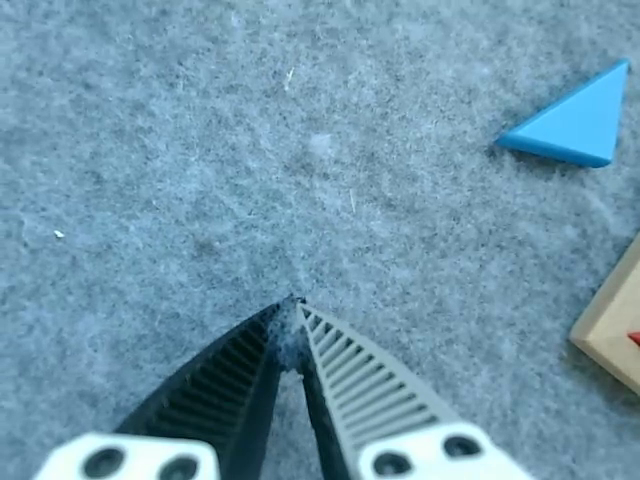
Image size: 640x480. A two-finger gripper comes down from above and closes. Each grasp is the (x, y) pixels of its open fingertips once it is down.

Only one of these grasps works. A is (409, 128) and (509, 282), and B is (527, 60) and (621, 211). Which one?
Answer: B

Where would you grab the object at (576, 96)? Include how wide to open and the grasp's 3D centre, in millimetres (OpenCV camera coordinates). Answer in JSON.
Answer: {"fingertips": [[532, 72], [614, 200]], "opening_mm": 47, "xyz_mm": [77, -32, 138]}

